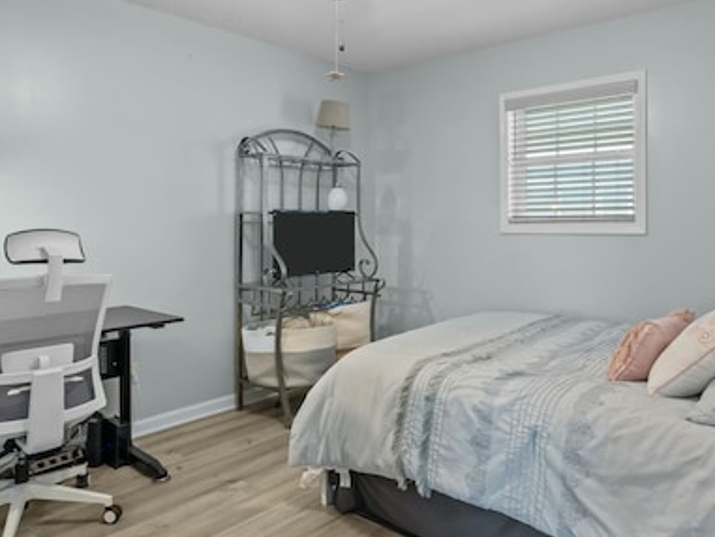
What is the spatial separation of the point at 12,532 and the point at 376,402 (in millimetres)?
1379

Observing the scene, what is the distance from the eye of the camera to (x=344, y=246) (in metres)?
4.28

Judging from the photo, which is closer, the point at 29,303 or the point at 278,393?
the point at 29,303

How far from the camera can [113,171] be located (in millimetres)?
3378

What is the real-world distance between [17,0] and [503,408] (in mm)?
2988

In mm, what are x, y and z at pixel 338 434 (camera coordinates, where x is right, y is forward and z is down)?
(-68, 2390, 663)

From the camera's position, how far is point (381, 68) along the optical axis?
4599mm

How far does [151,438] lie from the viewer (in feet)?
11.5

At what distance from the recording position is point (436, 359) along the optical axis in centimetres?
241

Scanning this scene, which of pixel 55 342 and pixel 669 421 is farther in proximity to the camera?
pixel 55 342

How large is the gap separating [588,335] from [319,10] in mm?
2345

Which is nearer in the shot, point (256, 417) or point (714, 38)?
point (714, 38)

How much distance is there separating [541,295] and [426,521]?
1997 mm

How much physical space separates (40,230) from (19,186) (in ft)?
1.28

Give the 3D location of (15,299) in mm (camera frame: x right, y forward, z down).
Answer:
(-1201, 2179, 106)

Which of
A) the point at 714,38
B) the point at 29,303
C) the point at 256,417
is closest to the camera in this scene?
the point at 29,303

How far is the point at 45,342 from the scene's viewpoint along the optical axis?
7.64 feet

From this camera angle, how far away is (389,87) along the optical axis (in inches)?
182

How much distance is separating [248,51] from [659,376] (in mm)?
3214

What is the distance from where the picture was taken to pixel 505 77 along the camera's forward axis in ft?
12.9

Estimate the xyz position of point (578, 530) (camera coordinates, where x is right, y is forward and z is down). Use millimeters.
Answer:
(675, 1764, 792)

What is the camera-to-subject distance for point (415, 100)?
4453mm

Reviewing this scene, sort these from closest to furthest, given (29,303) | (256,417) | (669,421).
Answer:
(669,421), (29,303), (256,417)
